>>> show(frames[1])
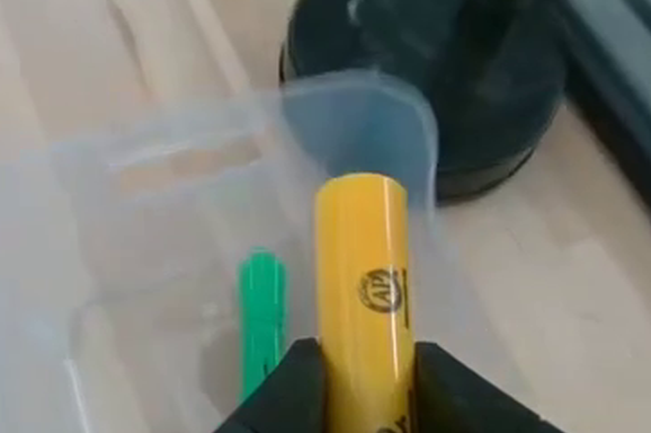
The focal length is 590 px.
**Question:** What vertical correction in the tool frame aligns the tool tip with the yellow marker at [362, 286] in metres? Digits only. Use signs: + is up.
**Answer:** 0.021

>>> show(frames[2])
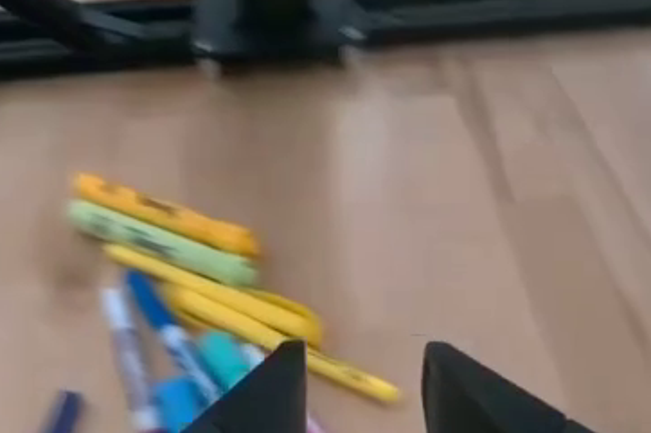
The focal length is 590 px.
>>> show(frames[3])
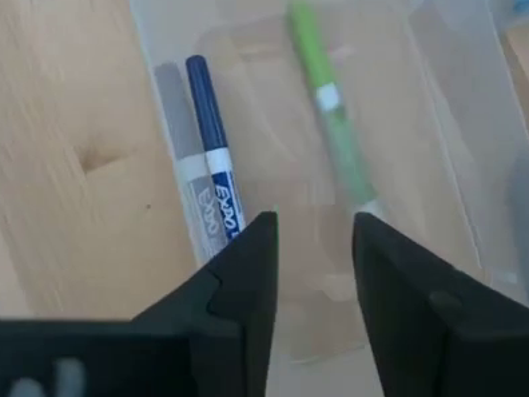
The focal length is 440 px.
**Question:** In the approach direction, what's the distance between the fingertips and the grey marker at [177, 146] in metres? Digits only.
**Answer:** 0.118

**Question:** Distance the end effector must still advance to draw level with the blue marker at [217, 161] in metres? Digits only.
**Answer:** 0.107

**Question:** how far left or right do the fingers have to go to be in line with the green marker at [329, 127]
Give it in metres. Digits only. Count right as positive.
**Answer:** 0.017

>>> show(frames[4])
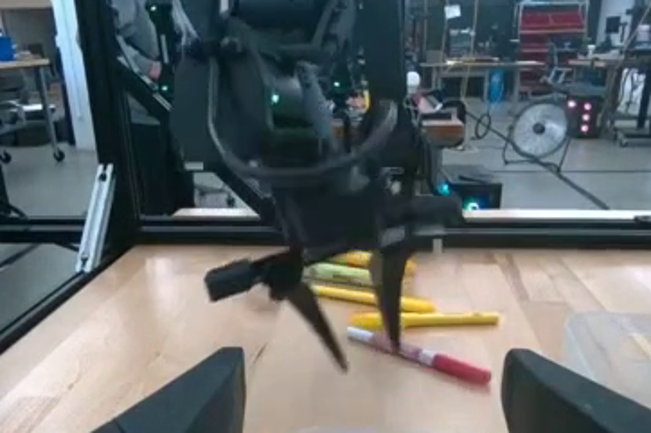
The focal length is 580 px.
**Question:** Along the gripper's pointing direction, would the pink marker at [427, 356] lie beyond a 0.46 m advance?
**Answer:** no

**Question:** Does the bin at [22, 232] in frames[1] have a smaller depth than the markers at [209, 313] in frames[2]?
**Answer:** yes

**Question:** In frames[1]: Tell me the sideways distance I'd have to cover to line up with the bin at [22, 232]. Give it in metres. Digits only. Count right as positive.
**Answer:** -0.124

